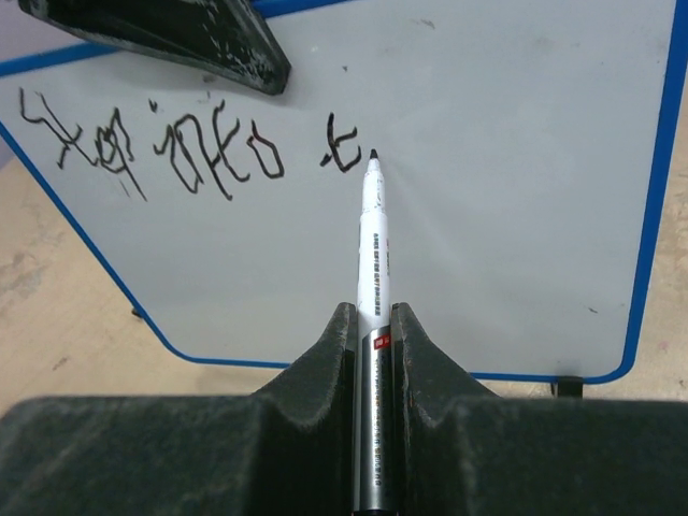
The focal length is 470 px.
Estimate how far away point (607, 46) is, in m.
0.15
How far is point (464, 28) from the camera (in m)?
0.15
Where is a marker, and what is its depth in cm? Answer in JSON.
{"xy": [373, 389], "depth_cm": 10.2}
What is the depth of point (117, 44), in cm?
16.2
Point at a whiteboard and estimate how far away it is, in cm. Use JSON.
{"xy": [506, 96], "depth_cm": 16.3}
